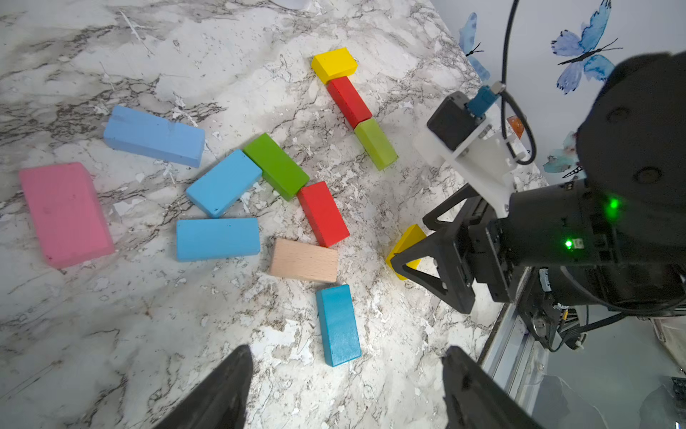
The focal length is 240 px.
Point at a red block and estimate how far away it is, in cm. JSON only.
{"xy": [315, 198], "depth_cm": 23.9}
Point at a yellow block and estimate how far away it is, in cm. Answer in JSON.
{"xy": [334, 64], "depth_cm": 31.0}
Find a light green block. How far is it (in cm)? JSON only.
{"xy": [372, 137], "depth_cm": 30.2}
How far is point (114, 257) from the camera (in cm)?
16.7
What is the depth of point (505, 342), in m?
0.321
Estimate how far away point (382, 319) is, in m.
0.250
